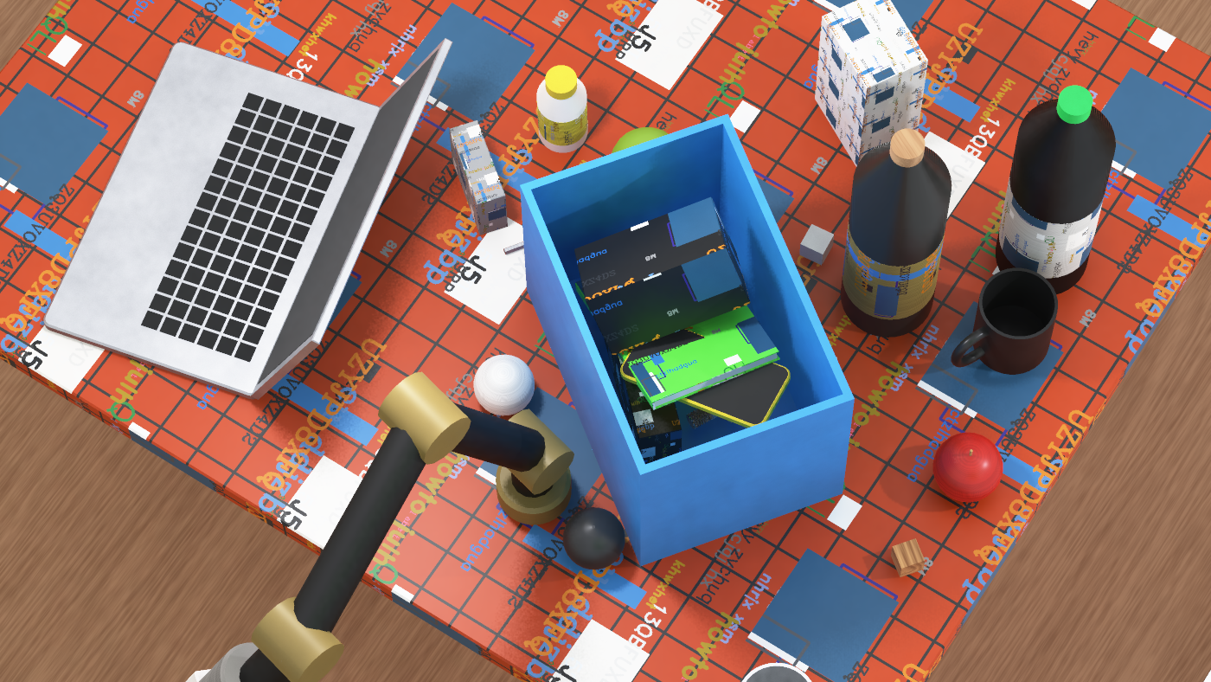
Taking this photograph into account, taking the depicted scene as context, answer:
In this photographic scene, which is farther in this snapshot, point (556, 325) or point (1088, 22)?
point (1088, 22)

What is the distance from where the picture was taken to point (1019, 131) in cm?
340.5

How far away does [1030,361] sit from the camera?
3543 mm

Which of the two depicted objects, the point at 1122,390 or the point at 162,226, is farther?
the point at 1122,390

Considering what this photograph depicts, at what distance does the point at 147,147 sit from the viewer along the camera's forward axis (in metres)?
3.656

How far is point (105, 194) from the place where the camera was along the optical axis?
11.929ft

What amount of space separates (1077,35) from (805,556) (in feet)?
1.999

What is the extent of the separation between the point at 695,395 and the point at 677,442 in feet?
0.306

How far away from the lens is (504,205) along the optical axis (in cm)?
358.8

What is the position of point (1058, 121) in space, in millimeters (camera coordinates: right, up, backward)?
(399, 193, -3349)

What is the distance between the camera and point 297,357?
11.215 ft

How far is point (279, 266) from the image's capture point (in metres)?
3.602

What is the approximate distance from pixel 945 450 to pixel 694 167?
13.63 inches

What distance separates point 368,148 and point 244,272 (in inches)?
6.52

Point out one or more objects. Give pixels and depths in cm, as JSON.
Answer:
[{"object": "box", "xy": [478, 177], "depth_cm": 357.8}, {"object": "bottle", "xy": [562, 110], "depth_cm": 359.2}]

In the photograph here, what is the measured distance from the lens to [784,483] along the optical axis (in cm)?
343.5

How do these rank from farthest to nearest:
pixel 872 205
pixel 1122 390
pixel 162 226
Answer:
1. pixel 1122 390
2. pixel 162 226
3. pixel 872 205

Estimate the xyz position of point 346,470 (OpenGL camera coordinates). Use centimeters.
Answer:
(-24.0, -12.0, -352.9)
